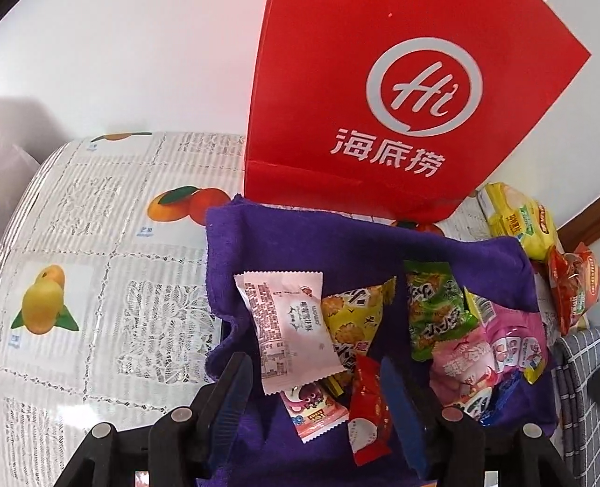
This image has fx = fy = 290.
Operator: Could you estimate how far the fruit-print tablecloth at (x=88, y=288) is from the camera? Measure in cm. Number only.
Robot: 19.0
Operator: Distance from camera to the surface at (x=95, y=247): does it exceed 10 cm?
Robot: yes
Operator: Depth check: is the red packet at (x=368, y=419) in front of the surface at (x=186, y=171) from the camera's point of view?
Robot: yes
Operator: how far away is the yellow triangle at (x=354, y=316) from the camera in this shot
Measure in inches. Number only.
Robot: 6.7
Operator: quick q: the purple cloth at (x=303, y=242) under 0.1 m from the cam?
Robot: no
